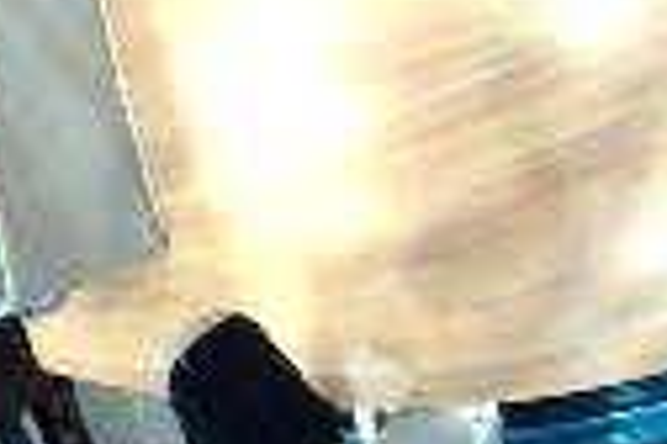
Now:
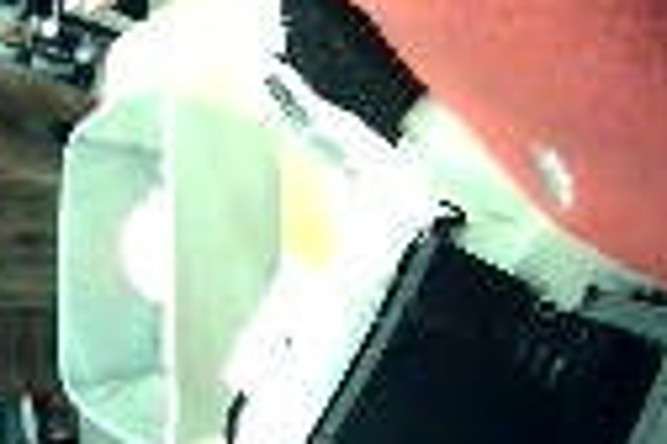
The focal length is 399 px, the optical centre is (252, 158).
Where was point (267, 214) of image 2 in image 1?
[91, 50]
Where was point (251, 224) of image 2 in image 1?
[71, 58]
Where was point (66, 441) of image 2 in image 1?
out of view
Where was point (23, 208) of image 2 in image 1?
out of view
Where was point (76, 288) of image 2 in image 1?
out of view
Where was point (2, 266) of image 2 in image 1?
out of view
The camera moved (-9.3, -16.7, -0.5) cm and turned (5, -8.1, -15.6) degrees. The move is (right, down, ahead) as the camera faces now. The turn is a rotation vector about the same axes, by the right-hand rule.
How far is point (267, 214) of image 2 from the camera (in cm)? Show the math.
Match in image 1: (91, 50)
Lens distortion: too large to triangulate
Depth by eye ≈ 41.6 cm
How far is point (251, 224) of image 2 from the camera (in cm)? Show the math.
Match in image 1: (71, 58)
Lens distortion: too large to triangulate
Depth by eye ≈ 39.5 cm
